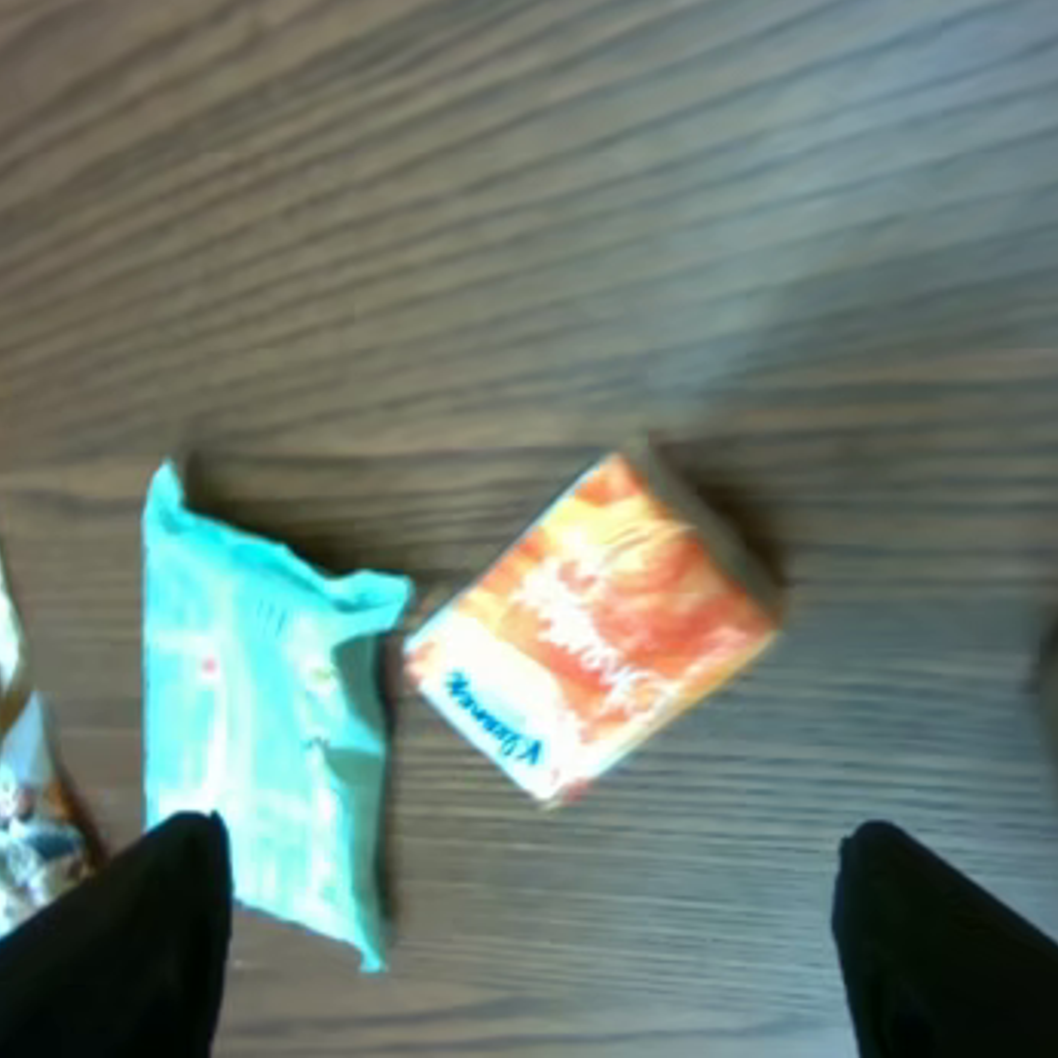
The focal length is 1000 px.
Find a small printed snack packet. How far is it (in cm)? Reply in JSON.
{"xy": [616, 616], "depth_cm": 21.5}
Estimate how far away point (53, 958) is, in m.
0.065
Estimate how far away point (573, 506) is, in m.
0.213
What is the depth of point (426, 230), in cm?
23.8
